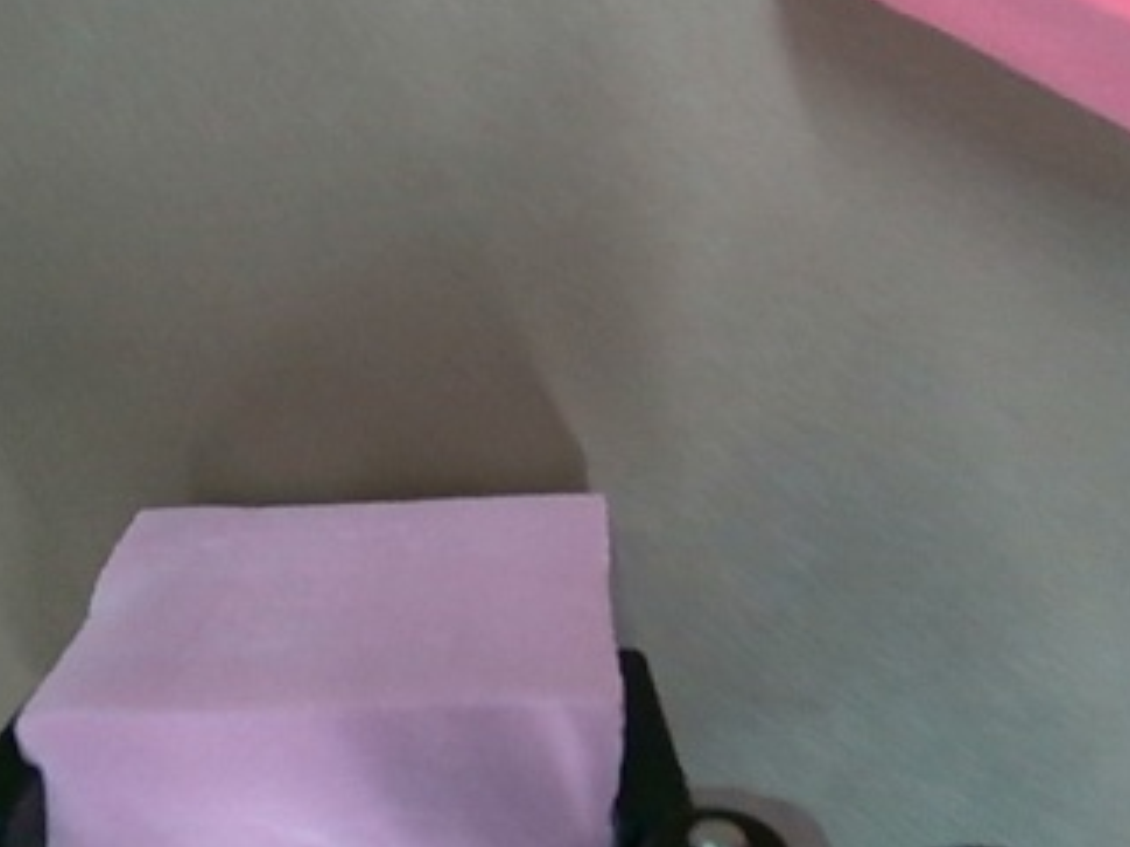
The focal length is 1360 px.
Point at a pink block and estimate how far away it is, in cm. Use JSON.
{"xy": [327, 729], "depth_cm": 12.3}
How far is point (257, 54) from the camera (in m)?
0.176
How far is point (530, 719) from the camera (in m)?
0.122
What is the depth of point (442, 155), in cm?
17.7
